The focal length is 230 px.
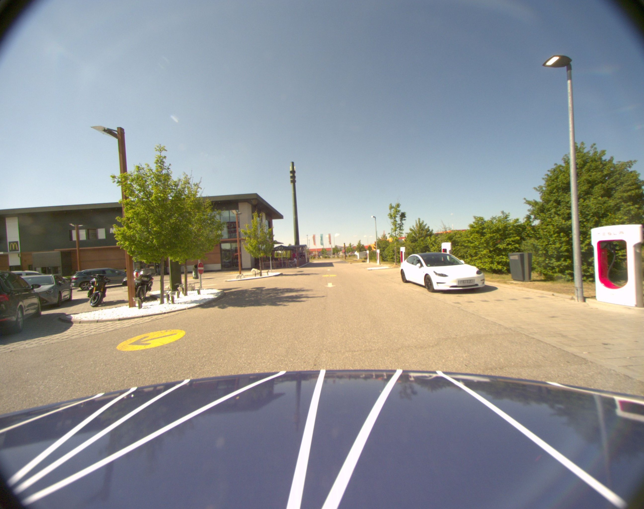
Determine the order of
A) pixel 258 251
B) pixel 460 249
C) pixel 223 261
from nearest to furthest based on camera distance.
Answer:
pixel 460 249 → pixel 258 251 → pixel 223 261

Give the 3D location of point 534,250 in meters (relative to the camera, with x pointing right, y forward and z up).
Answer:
(8.75, 9.38, 0.25)

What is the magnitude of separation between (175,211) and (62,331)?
13.9 ft

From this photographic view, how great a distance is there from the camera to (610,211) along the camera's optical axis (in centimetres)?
764

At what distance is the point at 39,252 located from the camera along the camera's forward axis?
97.1ft

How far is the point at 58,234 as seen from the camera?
96.6 ft

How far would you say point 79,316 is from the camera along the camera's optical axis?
780cm

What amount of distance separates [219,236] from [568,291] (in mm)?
12909

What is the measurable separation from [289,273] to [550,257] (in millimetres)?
16723

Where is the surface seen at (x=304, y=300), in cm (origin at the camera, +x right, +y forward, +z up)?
(-70, 837, -159)

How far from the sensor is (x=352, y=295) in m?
9.04

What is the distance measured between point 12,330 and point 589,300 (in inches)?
559

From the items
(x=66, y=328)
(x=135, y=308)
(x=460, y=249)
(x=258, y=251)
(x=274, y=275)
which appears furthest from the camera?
(x=274, y=275)

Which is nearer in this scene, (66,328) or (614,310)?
(614,310)

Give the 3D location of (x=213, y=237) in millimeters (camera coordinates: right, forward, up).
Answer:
(-4329, 8890, 780)

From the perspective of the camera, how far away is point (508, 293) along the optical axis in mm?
7680

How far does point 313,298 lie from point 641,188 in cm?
1391

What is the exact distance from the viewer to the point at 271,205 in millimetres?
33869

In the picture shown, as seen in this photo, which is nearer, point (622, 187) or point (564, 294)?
point (564, 294)

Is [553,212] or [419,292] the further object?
[553,212]

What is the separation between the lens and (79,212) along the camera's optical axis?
94.8 feet

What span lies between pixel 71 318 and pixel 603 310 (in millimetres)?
14694

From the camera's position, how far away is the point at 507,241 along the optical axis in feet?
36.1
